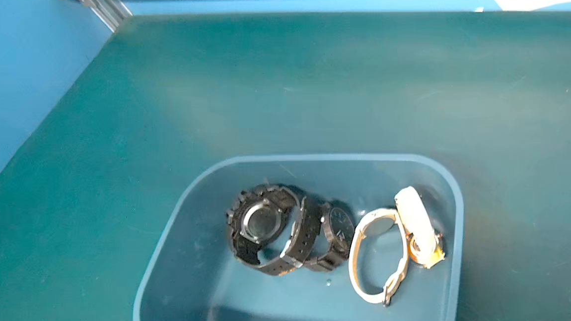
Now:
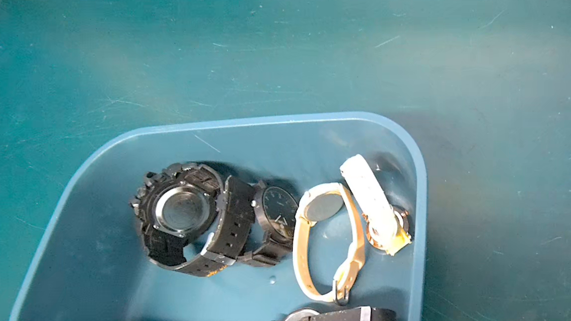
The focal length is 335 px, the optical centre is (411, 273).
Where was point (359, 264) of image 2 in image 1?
[403, 273]
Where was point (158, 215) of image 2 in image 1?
[244, 224]
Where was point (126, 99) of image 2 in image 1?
[211, 129]
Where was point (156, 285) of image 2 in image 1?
[232, 281]
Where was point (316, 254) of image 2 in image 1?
[368, 263]
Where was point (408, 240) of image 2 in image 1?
[442, 256]
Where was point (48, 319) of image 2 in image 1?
[161, 299]
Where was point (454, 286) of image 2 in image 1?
[478, 296]
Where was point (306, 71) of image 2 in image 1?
[361, 115]
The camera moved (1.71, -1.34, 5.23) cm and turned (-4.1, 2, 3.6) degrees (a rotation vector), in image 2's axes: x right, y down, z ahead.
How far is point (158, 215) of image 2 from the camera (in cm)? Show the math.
Match in image 1: (244, 224)
Lens distortion: small
Without the rotation = (244, 224) rotated by (4.1, -2, -3.6) degrees = (223, 209)
Parallax in x = 223 - 158 = 65 px
Pixels from centre = 223 - 411 = -188 px
Depth = (focal length * move right - pixels from centre * move ahead) / parallax = (335 * 1.71 - (-188) * 5.23) / 65 = (572.85 - (-983.24)) / 65 = 1556.09 / 65 = 23.9 cm
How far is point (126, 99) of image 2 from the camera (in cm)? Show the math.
Match in image 1: (211, 129)
Lens distortion: small, but non-square pixels can throw off triangulation
Estimated depth ~ 34.1 cm
